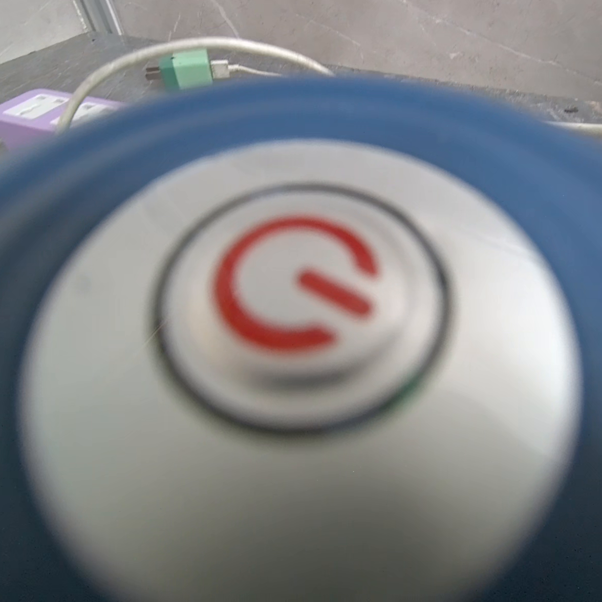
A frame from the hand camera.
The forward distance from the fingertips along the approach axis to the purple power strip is 193 mm.
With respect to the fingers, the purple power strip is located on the left.
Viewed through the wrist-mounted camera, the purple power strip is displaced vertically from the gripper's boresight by 75 mm up.
